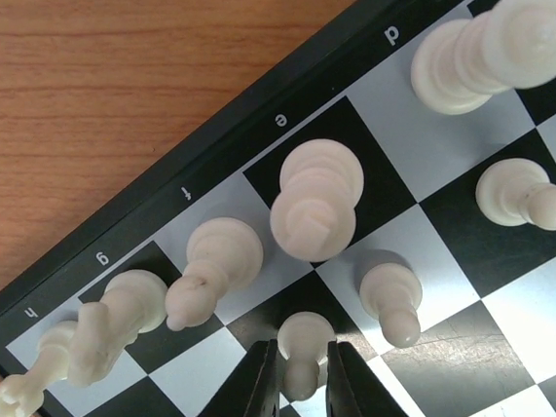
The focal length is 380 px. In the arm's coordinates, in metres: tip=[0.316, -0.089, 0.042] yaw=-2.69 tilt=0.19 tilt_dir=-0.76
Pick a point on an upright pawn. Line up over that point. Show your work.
Upright pawn: at (305, 333)
Where the gripper would land: (304, 365)
Gap right in the picture ≈ 0.000 m
Gap up in the picture ≈ 0.005 m
Picture right, in the arm's axes = (cos(yaw), sin(yaw)) = (cos(-2.69), sin(-2.69)) = (-0.900, -0.436)
Picture up, in the arm's axes = (-sin(yaw), cos(yaw)) = (0.436, -0.900)
Move = gap right × picture right + gap up × picture up = 0.000 × (-0.900, -0.436) + 0.005 × (0.436, -0.900) = (0.002, -0.005) m
Target = tip + move = (0.316, -0.089) + (0.002, -0.005) = (0.318, -0.094) m
Length of the move = √(0.002² + (-0.005)²) = 0.005 m
Lined up already (within 0.02 m)? 0.005 < 0.02, so yes
